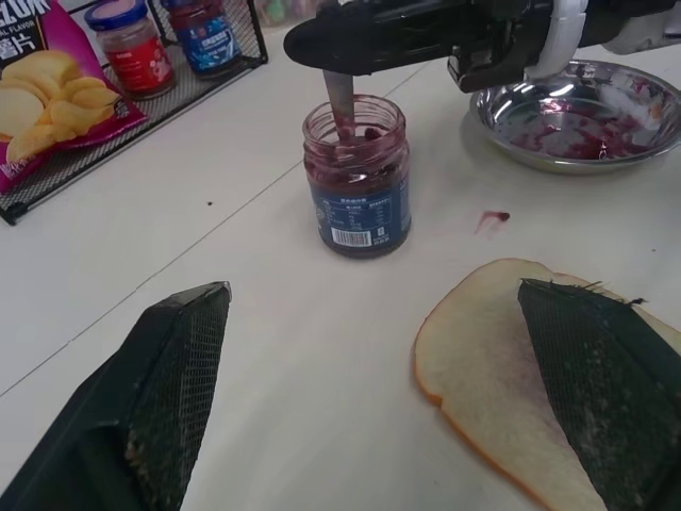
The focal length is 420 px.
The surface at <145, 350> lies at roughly 65 millimeters from the camera.
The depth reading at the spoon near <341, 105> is 220 millimeters.
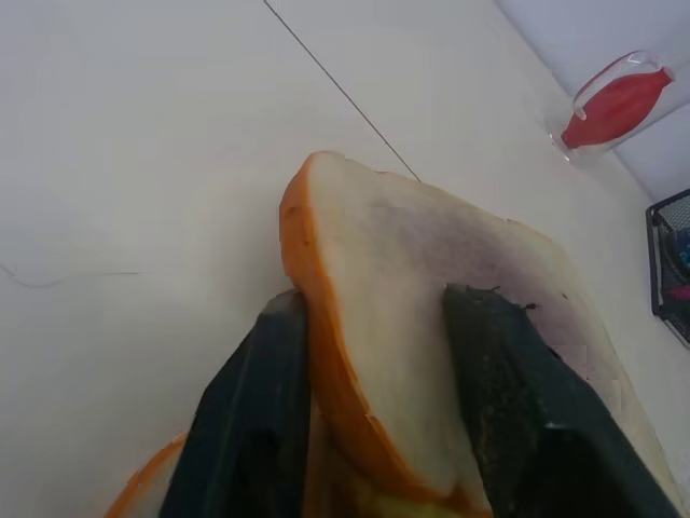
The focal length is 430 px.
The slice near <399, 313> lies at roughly 92 millimeters from the camera.
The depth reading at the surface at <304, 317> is 83 millimeters.
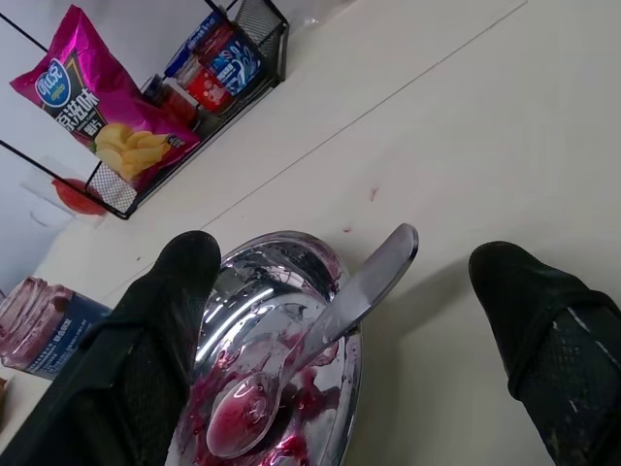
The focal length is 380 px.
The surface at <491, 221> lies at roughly 130 millimeters from the camera.
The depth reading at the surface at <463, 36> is 215 millimeters.
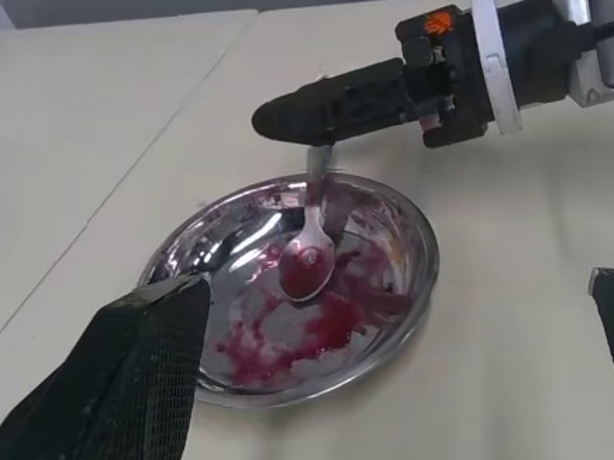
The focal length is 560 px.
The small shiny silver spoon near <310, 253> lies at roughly 280 millimeters from the camera.
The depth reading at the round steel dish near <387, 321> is 237 millimeters.
